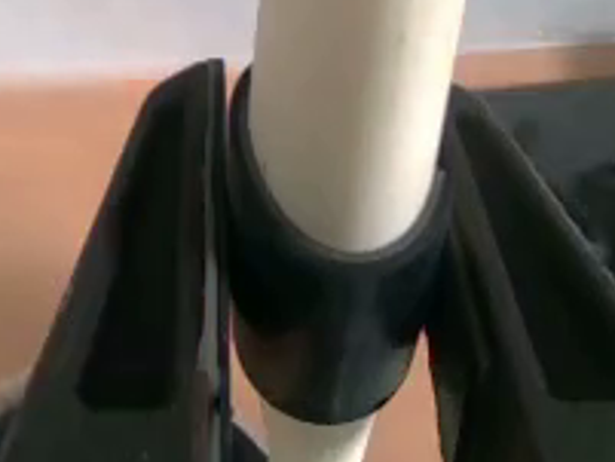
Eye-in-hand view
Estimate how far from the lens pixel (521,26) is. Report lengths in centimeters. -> Roughly 120.7 centimeters.
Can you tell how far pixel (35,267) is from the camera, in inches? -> 26.7 inches.
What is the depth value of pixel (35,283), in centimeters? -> Maybe 66.8 centimeters.
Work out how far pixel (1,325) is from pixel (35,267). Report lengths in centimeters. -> approx 5.9 centimeters
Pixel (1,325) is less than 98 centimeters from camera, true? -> yes
